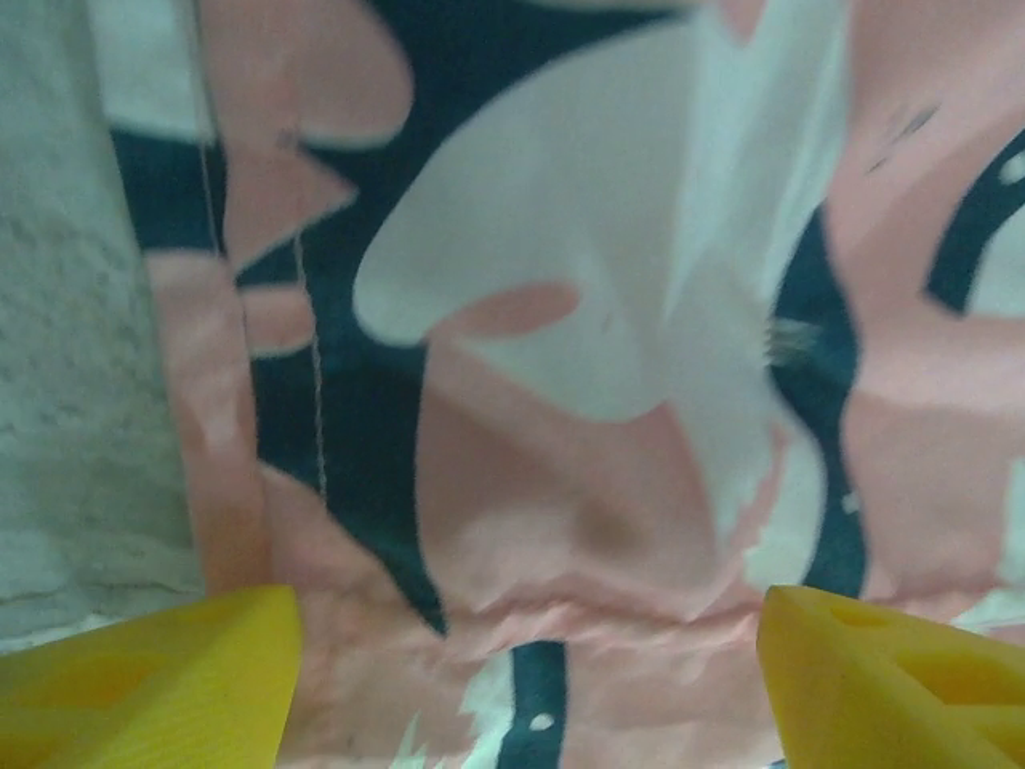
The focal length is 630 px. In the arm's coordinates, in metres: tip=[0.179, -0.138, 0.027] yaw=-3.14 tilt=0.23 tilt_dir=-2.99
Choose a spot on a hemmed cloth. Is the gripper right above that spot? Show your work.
Hemmed cloth: at (561, 401)
Going straight down, the gripper lands at: (515, 579)
Error right in the image ≈ 0.009 m
Error up in the image ≈ 0.028 m
Image right, in the arm's axes = (cos(yaw), sin(yaw)) = (cos(-3.14), sin(-3.14)) = (-1.000, -0.002)
Image up, in the arm's axes = (-sin(yaw), cos(yaw)) = (0.002, -1.000)
Move = error right × image right + error up × image up = 0.009 × (-1.000, -0.002) + 0.028 × (0.002, -1.000) = (-0.009, -0.028) m
New position = tip + move = (0.179, -0.138) + (-0.009, -0.028) = (0.170, -0.166) m
Length of the move = √((-0.009)² + (-0.028)²) = 0.029 m
Lined up (within 0.02 m)? 0.029 ≥ 0.02, so no
